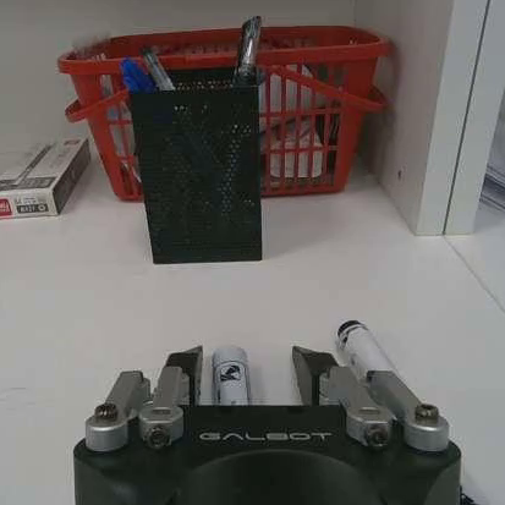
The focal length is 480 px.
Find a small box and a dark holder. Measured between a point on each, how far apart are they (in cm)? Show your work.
Small box: at (37, 186), depth ≈ 38.8 cm
Dark holder: at (197, 131), depth ≈ 26.8 cm
Difference across the image ≈ 13.8 cm
Depth difference = 38.8 - 26.8 = 12.0 cm
Straight-line distance = √(difference across the image² + depth difference²) = √(13.8² + 12.0²) = 18.3 cm
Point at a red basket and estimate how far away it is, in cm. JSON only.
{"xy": [317, 94], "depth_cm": 34.3}
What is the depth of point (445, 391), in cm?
20.7
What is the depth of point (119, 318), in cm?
26.6
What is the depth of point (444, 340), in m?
0.236
